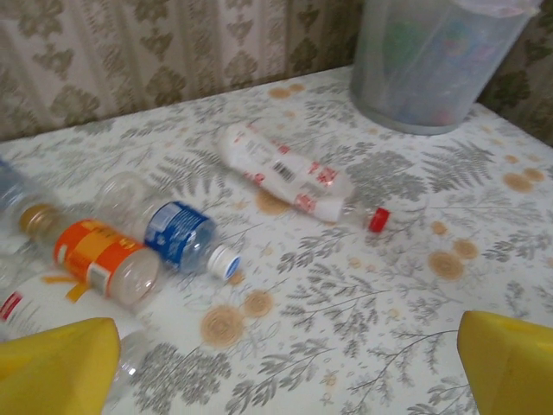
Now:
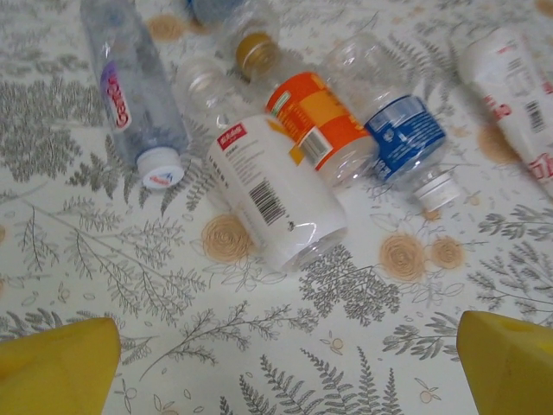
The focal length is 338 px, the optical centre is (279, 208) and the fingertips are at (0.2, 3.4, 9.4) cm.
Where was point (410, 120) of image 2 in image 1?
[171, 222]
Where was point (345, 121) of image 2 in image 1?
[116, 247]
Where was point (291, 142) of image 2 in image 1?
[70, 285]
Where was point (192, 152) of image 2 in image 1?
out of view
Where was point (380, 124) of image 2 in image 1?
[151, 234]
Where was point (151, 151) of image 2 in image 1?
out of view
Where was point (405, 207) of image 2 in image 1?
[213, 284]
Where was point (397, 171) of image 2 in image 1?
[181, 262]
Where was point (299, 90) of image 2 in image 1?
[72, 239]
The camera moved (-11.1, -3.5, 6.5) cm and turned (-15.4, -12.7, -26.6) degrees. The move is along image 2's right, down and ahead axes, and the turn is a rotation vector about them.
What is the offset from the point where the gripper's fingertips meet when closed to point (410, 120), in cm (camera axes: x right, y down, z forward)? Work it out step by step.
Same point in image 1: (171, 222)
Lens distortion: small
Without the rotation = (171, 222) rotated by (15.4, 12.7, 26.6) degrees = (270, 101)
Shift in x = 270 - 410 = -140 px
Pixels from centre = 270 - 279 = -9 px
Depth = (focal length × move right - pixels from centre × move ahead) / shift = (338 × (-11.1) - (-9) × 6.5) / (-140) = (-3751.8 - (-58.5)) / (-140) = -3693.3 / (-140) = 26.4 cm
Right of the camera = (x - centre x) × depth / focal length = (410 - 279) × 26.4 / 338 = 10.2 cm
Down from the camera = (y - centre y) × depth / focal length = (120 - 208) × 26.4 / 338 = -6.9 cm
From the fingertips = (right, down, depth) - fingertips = (10.2, -6.9, 26.4) - (0.2, 3.4, 9.4) = (10.0, -10.3, 17.0) cm
Would closing now pinch that exact spot? no
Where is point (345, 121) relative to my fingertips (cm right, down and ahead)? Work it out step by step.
Same point in image 1: (116, 247)
Lens distortion: small
Without the rotation = (116, 247) rotated by (15.4, 12.7, 26.6) degrees = (215, 101)
Shift in x = 215 - 345 = -130 px
Pixels from centre = 215 - 279 = -64 px
Depth = (focal length × move right - pixels from centre × move ahead) / shift = (338 × (-11.1) - (-64) × 6.5) / (-130) = (-3751.8 - (-416)) / (-130) = -3335.8 / (-130) = 25.7 cm
Right of the camera = (x - centre x) × depth / focal length = (345 - 279) × 25.7 / 338 = 5.0 cm
Down from the camera = (y - centre y) × depth / focal length = (121 - 208) × 25.7 / 338 = -6.6 cm
From the fingertips = (right, down, depth) - fingertips = (5.0, -6.6, 25.7) - (0.2, 3.4, 9.4) = (4.8, -10.0, 16.3) cm
Would closing now pinch that exact spot? no
